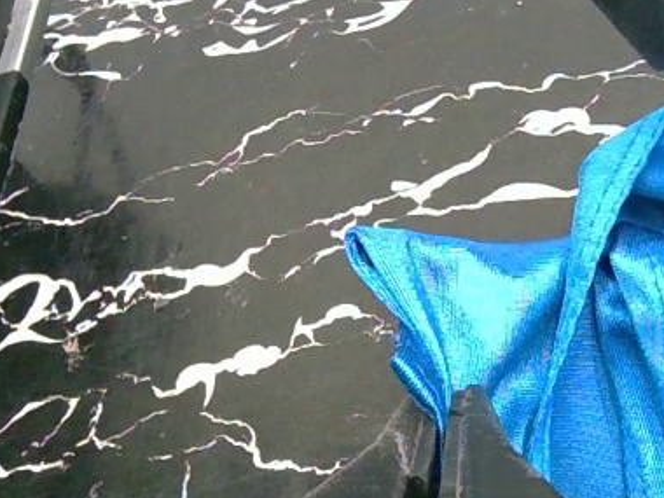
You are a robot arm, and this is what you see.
Prompt: ok so point (645, 39) and point (353, 308), which one is further away from the camera in this shot
Response: point (353, 308)

Prompt: From where this photo was taken, how far away is point (591, 84) (cm)? Leave out the unit.
Response: 23

Prompt: From this vantage point, how far off is point (533, 201) (cm)? Leave out the unit.
Response: 21

Prompt: Which has more distance from the camera: point (290, 442) or point (607, 100)?
Response: point (607, 100)

Prompt: Q: distance between point (645, 39) and point (607, 100) (cm)? Leave out the unit.
Response: 12

Prompt: Would you say point (159, 481) lies more than 8.5 centimeters from where the camera is? (yes/no)
Response: yes

